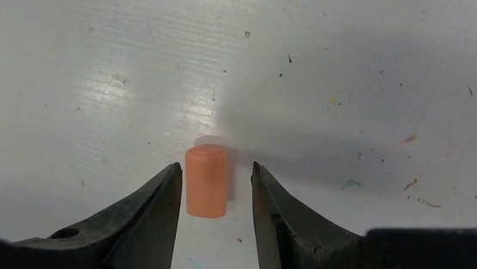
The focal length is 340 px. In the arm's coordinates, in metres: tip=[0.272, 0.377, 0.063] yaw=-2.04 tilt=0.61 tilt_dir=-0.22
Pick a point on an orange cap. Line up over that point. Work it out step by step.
Orange cap: pixel (206, 159)
Spot straight below the gripper: (233, 139)
Gap right in the image ~ -0.012 m
Gap up in the image ~ -0.007 m
Image right, in the arm's axes = (cos(yaw), sin(yaw)) = (cos(-2.04), sin(-2.04)) = (-0.452, -0.892)
Image up, in the arm's axes = (-sin(yaw), cos(yaw)) = (0.892, -0.452)
Move = gap right * image right + gap up * image up = -0.012 * (-0.452, -0.892) + (-0.007) * (0.892, -0.452) = (-0.001, 0.014) m
New position = tip + move = (0.272, 0.377) + (-0.001, 0.014) = (0.271, 0.391) m
Length of the move = sqrt((-0.001)**2 + 0.014**2) = 0.014 m
Already lined up (within 0.02 m)? 0.014 < 0.02, so yes
